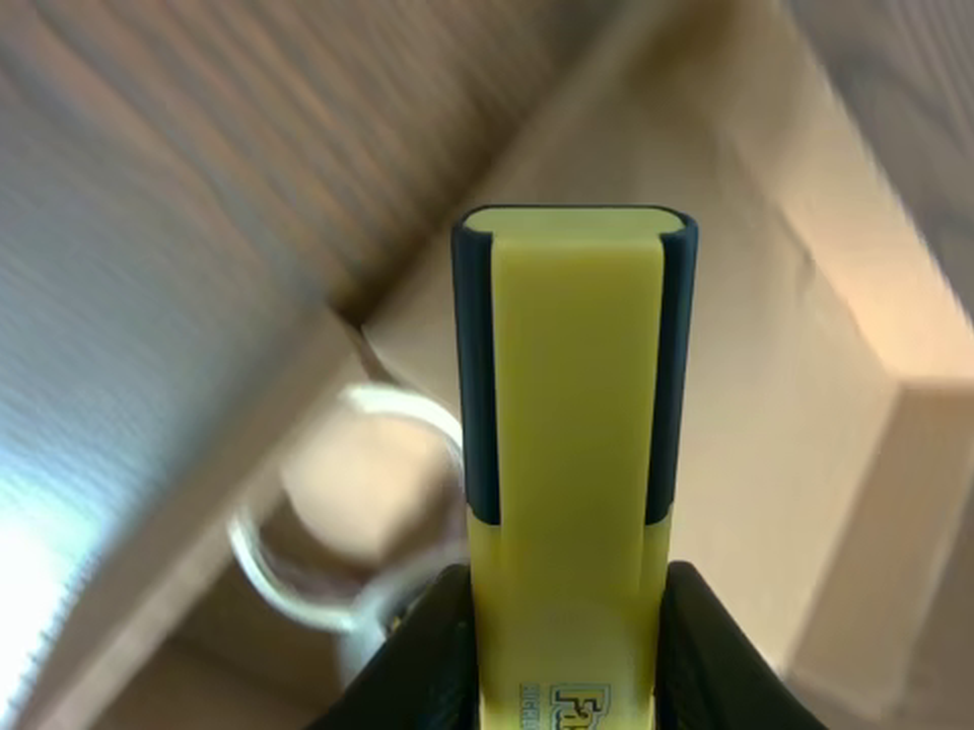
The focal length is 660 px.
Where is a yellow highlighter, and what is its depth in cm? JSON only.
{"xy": [571, 274], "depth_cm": 6.3}
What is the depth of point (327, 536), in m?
0.262
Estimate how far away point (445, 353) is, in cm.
26.7
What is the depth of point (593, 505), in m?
0.072
